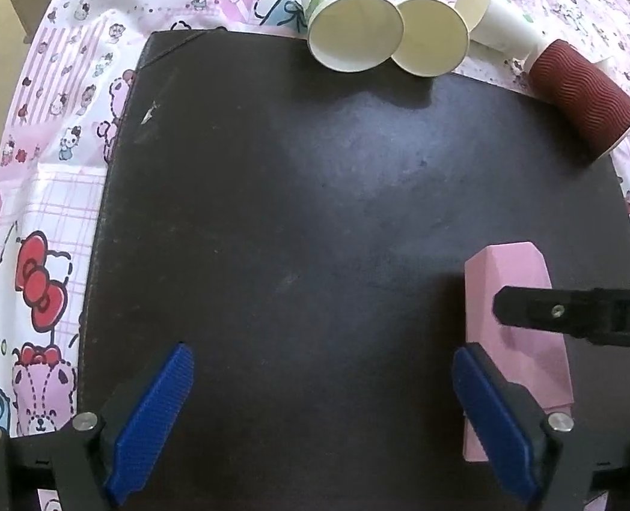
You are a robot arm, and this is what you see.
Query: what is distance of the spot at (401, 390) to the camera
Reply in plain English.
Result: Roughly 20.2 centimetres.
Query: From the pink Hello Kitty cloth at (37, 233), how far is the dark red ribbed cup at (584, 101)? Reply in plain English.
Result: Somewhere around 46.0 centimetres.
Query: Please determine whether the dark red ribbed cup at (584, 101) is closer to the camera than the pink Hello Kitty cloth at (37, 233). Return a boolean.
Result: false
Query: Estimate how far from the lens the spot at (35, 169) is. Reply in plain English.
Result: Around 19.1 centimetres.
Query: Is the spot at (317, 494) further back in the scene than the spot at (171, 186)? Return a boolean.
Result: false
